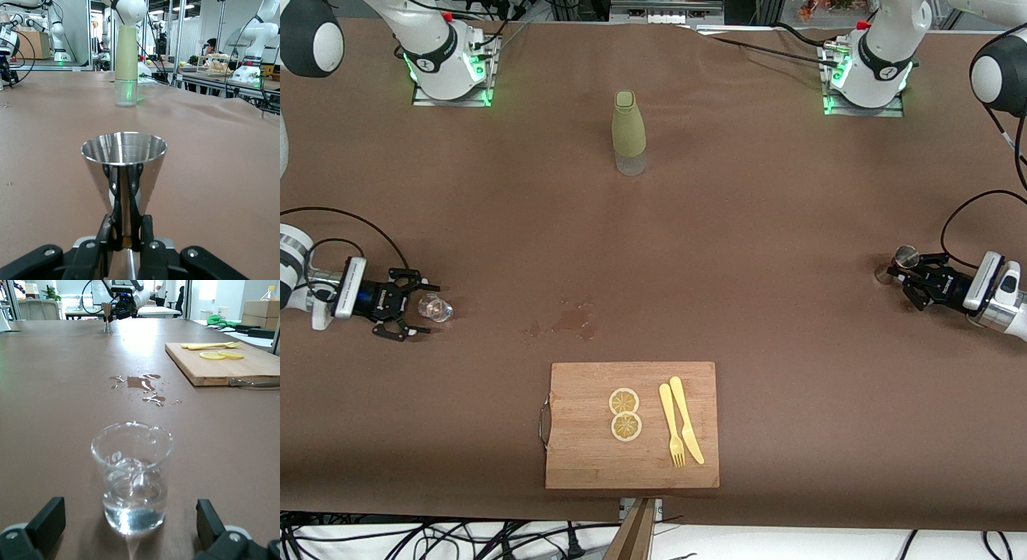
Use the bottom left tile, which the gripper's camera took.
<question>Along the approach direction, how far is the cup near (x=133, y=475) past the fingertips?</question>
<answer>3.0 cm more.</answer>
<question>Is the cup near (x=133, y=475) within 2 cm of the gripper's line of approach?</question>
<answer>Yes.</answer>
